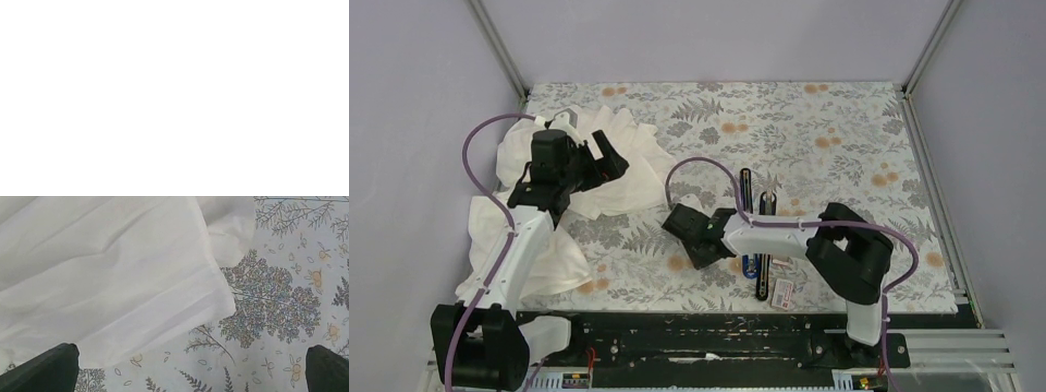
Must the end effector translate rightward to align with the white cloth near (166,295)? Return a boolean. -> False
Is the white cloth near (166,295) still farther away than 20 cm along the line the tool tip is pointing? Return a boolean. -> False
